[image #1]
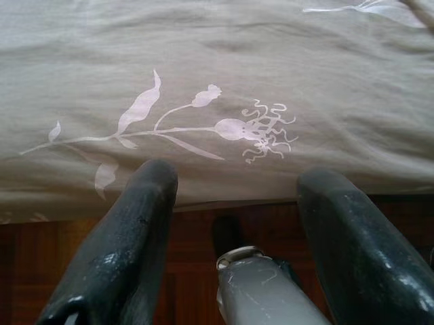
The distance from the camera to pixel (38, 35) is 27.6 centimeters.
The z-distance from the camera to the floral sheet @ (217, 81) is 26.1 centimeters.
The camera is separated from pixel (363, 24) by 26.2 centimeters.
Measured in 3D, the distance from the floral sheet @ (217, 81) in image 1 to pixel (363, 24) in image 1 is 15.1 centimeters.
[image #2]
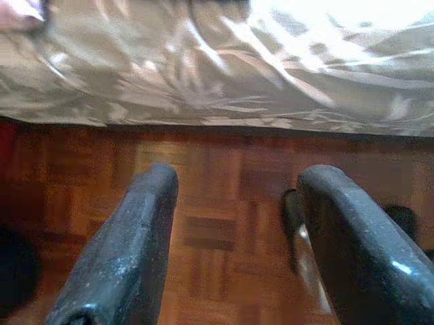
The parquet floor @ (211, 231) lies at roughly 67.8 centimeters from the camera.
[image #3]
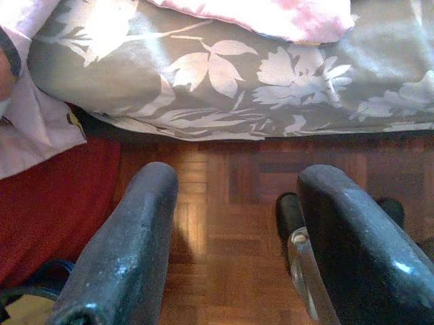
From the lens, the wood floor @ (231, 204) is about 67.9 centimeters away.
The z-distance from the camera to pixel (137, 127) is 41.2 centimeters.
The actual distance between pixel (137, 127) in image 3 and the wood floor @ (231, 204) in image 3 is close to 34.4 centimeters.
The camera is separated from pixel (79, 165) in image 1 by 26.5 centimeters.
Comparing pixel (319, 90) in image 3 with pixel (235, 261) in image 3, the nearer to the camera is pixel (319, 90) in image 3.
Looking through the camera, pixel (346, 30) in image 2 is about 26.7 centimeters away.
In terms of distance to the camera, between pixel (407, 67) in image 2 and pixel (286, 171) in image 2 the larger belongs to pixel (286, 171) in image 2.
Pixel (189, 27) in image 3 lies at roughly 25.0 centimeters from the camera.
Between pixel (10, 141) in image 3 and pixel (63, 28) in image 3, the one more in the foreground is pixel (63, 28) in image 3.
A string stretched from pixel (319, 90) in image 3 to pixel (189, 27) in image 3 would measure 14.8 centimeters.
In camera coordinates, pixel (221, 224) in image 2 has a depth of 67.8 centimeters.
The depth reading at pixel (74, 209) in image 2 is 76.9 centimeters.
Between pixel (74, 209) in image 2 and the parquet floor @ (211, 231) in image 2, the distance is 40.0 centimeters.
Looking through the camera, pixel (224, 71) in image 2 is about 30.0 centimeters away.
